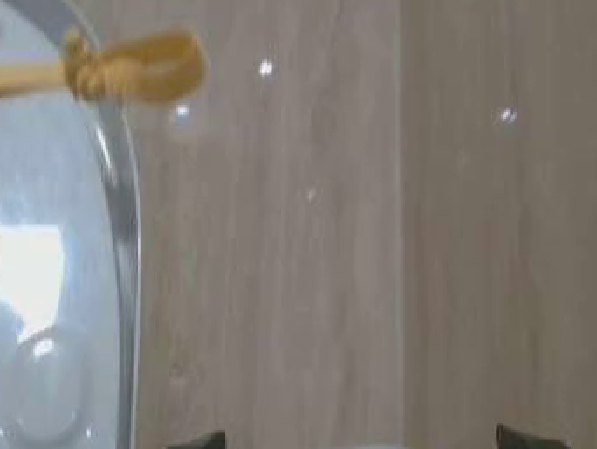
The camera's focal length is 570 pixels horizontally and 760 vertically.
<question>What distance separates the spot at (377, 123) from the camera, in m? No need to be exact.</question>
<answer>0.66</answer>
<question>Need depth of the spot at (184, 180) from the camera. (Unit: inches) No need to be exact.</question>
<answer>23</answer>
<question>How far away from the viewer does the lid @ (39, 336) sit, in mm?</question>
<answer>284</answer>
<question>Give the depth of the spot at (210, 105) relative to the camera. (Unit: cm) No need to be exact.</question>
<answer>61</answer>
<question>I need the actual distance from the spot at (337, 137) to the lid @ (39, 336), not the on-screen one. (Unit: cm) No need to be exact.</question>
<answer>41</answer>
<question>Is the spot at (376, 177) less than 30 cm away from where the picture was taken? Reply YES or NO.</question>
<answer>NO</answer>
